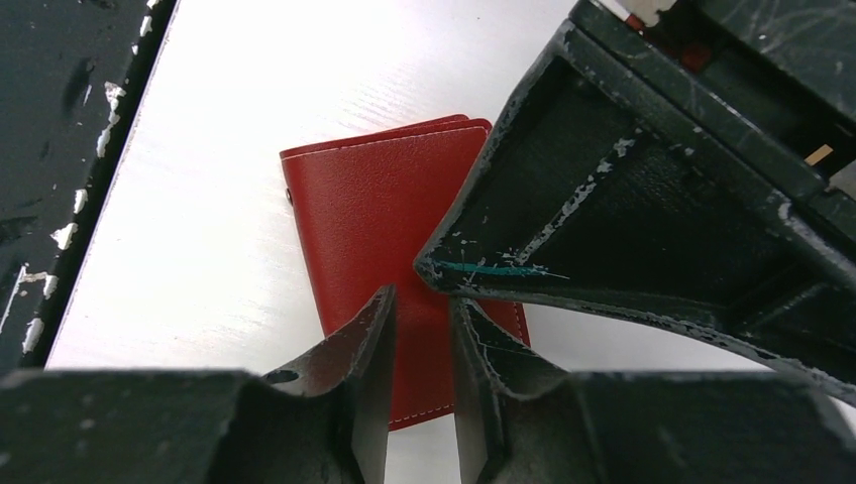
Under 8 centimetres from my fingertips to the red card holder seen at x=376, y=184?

yes

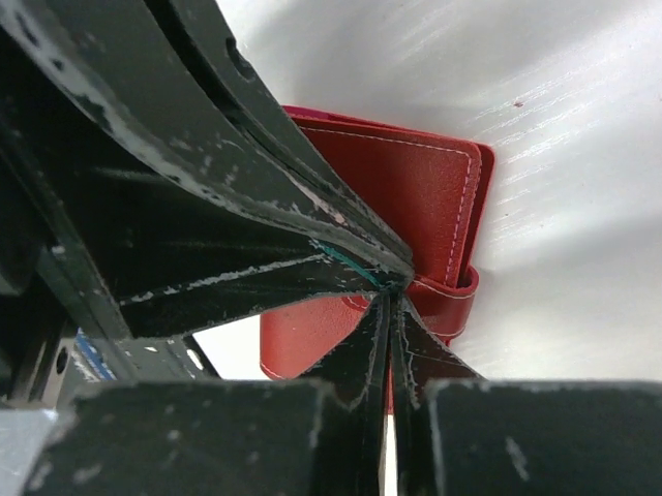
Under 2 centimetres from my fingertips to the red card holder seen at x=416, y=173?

no

